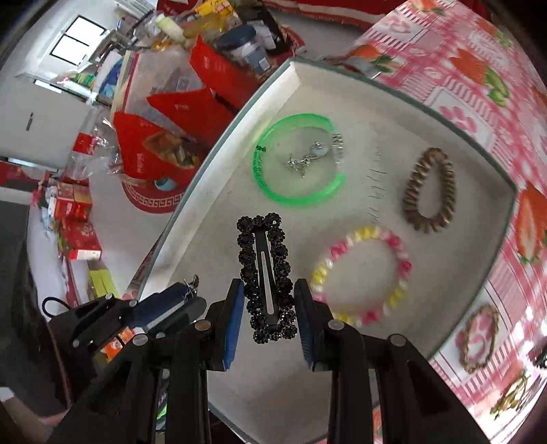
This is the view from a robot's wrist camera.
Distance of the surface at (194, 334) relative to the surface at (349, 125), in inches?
I'd say 6.6 in.
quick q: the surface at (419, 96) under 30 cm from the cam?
yes
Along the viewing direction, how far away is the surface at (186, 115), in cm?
Roughly 29.4 cm from the viewpoint.
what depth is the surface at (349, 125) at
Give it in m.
0.139 m.
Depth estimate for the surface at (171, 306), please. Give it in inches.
Roughly 5.9 in.
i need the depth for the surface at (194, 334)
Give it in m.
0.070 m or so.
